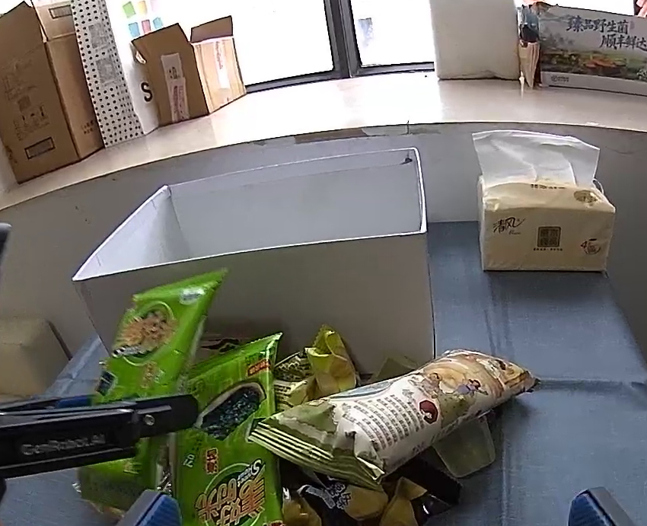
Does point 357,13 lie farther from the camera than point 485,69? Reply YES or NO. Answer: YES
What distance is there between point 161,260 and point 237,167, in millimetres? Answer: 178 mm
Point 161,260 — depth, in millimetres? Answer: 502 mm
